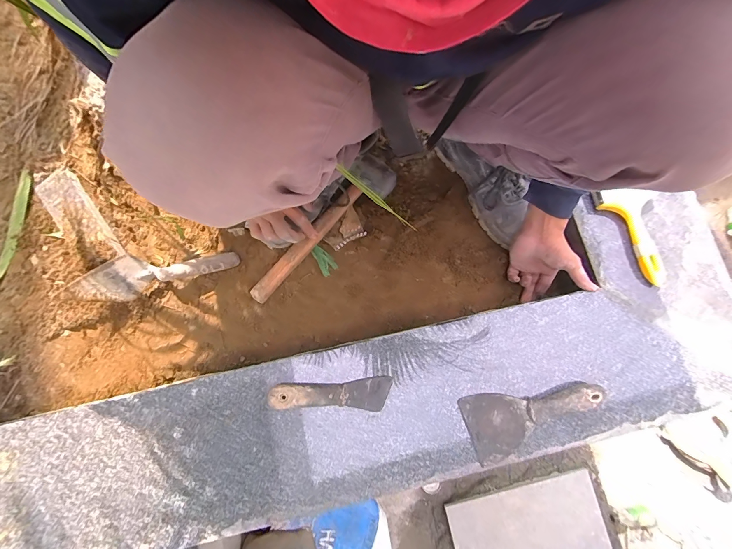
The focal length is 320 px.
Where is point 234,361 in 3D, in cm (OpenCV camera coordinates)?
(-23.0, 15.4, 57.0)

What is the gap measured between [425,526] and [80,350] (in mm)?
1469

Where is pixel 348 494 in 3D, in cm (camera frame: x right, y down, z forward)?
(-2.5, 30.7, 45.3)

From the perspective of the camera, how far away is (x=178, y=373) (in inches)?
22.29

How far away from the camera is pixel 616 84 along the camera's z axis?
208 mm

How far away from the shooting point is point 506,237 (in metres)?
0.578

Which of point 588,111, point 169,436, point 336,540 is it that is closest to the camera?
point 588,111

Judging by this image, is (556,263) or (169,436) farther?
(556,263)

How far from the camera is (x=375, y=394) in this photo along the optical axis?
1.536 feet

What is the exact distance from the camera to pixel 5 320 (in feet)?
1.837

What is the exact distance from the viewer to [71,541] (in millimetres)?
436

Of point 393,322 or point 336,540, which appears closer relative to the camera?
point 393,322

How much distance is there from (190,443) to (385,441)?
0.276 metres

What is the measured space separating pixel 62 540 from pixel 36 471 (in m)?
0.098

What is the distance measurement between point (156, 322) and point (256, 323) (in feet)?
0.598

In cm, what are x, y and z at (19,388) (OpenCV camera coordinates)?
(-59.0, 19.5, 55.3)

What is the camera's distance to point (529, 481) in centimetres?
134.9

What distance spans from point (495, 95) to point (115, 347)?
0.690m

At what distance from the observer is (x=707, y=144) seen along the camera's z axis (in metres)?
0.187

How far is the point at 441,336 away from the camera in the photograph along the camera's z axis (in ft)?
1.606

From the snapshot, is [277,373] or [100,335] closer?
[277,373]

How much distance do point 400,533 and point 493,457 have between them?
4.124 feet

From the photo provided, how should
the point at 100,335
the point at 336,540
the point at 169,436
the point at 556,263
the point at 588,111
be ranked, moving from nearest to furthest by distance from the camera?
the point at 588,111 → the point at 169,436 → the point at 556,263 → the point at 100,335 → the point at 336,540
